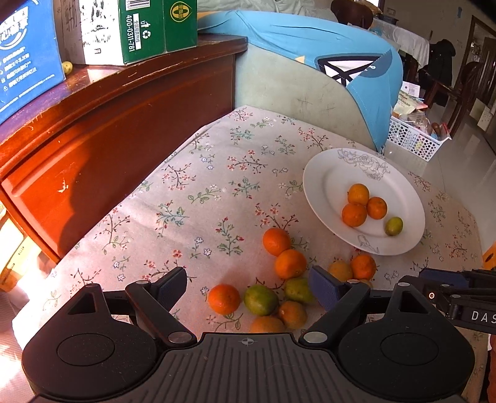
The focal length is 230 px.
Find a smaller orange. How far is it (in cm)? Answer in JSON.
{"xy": [224, 300], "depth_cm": 19.7}
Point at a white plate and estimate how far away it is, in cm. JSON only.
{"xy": [329, 174], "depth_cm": 33.5}
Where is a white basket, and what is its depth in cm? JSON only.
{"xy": [409, 137], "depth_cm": 99.6}
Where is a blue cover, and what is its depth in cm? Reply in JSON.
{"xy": [326, 42], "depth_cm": 29.8}
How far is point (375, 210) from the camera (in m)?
0.272
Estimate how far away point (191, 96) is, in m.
0.337
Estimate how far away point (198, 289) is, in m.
0.225
